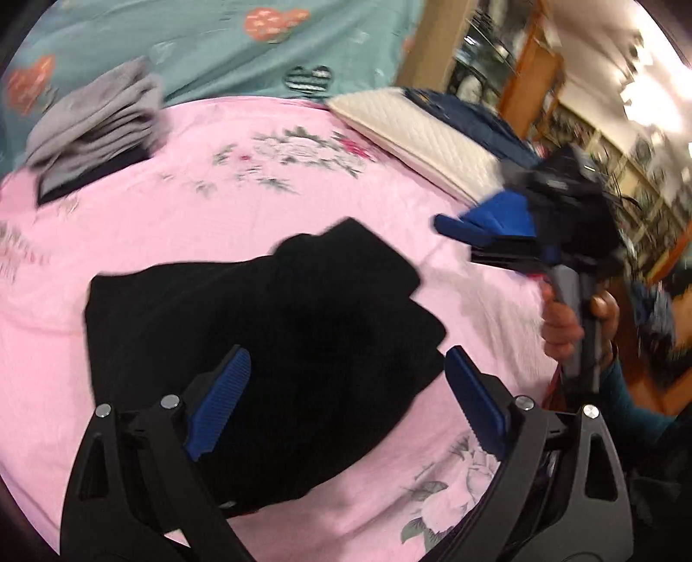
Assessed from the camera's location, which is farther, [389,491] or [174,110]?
[174,110]

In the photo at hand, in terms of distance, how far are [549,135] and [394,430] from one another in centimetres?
413.8

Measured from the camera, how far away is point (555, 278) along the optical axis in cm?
17.7

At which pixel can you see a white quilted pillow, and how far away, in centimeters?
(415, 134), 54.3 centimeters

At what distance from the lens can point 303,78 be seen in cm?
59.9

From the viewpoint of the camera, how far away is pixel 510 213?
1.448ft

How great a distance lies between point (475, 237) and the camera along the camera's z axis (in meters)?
0.229

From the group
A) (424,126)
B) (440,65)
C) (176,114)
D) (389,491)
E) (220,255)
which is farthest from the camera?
(440,65)

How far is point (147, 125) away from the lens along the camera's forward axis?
0.873ft

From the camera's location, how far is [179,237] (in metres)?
0.270

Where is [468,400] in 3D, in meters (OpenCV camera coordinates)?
(0.048, 0.049, 0.088)

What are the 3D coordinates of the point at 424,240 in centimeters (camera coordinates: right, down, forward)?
(12.0, -5.4, 39.4)

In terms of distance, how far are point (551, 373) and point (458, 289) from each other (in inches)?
7.44

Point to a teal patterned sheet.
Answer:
(208, 48)

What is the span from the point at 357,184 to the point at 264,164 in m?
0.165

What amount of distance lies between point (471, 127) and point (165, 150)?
2.252 ft

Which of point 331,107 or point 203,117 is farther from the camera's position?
point 331,107

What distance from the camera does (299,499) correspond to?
0.136m

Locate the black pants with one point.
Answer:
(268, 329)

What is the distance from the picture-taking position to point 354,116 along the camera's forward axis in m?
0.577

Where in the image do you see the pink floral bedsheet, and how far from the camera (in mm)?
(216, 216), 308 mm
